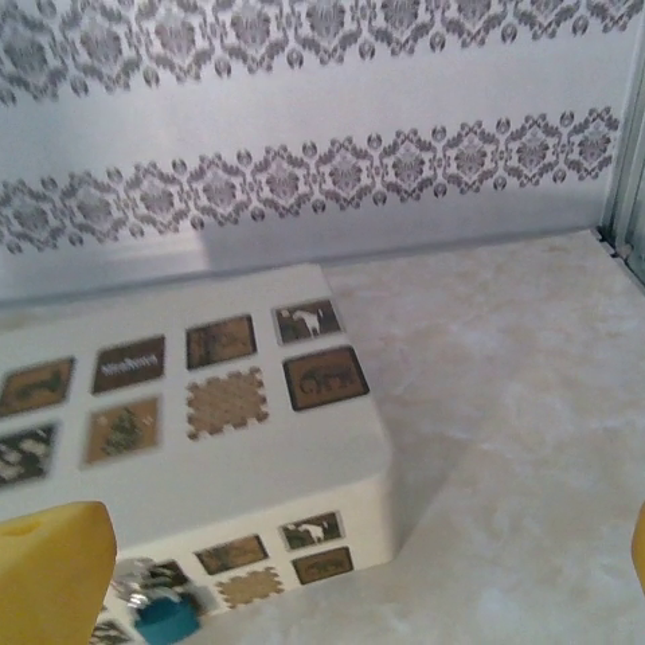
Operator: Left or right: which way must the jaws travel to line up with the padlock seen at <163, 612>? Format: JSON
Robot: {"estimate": "left"}
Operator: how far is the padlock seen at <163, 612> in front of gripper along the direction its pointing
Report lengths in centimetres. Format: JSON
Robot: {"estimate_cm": 9.2}
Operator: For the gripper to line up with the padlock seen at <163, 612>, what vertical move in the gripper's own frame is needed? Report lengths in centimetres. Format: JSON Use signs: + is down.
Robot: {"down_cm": 15.0}
